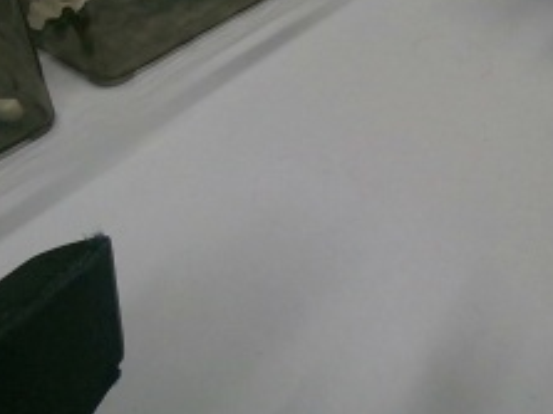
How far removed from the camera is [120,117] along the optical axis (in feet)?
0.713

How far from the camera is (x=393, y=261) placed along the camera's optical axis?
17.5cm

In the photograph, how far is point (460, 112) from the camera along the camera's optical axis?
0.230 m

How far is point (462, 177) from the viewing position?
204 mm

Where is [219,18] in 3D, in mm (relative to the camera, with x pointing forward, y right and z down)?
(258, -26, -88)

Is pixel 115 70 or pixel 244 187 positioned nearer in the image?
pixel 244 187

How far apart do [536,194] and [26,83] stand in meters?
0.189

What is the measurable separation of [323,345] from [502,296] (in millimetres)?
62

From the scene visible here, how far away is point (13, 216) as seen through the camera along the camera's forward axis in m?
0.182

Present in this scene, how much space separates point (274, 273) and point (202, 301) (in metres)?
0.024

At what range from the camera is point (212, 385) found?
0.146 meters

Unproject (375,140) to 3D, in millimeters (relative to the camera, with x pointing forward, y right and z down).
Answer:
(215, 40, -27)

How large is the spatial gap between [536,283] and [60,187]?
16.4 cm

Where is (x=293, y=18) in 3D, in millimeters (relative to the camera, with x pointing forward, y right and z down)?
(273, 9, -95)

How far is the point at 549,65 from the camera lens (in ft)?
0.849

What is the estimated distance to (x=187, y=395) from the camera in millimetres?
144

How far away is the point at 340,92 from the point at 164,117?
7.5cm

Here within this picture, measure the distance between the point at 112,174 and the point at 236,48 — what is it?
0.092 metres

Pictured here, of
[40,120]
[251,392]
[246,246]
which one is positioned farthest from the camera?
[40,120]

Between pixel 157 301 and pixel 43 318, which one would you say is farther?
pixel 157 301

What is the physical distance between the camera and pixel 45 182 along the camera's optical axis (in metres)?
0.192

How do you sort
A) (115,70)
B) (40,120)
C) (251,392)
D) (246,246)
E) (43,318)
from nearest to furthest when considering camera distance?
(43,318) → (251,392) → (246,246) → (40,120) → (115,70)

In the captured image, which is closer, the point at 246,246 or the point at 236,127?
the point at 246,246
